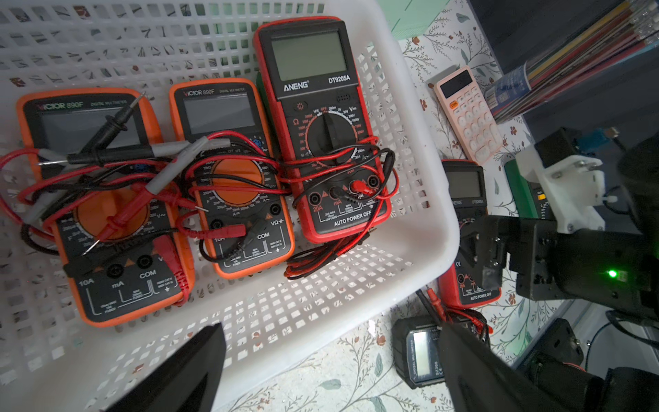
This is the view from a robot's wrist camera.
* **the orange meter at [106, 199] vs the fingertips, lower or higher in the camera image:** higher
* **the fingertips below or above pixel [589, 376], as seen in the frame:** above
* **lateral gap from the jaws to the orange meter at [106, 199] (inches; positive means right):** -7
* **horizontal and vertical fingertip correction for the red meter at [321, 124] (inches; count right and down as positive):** [0, -2]
